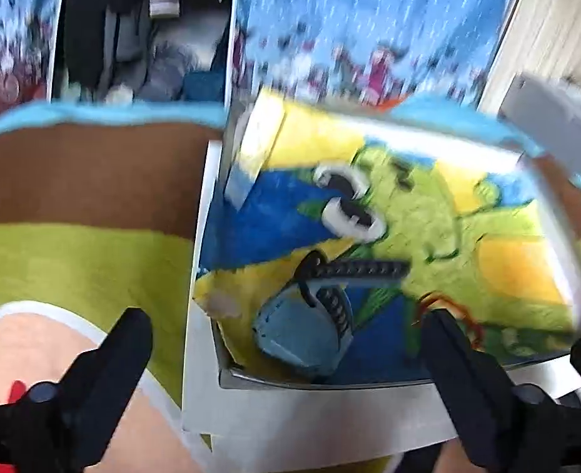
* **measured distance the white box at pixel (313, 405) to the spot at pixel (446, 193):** 24.8 cm
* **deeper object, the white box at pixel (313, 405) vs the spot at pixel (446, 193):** the spot at pixel (446, 193)
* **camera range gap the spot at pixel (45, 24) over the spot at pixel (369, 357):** 42.5 cm
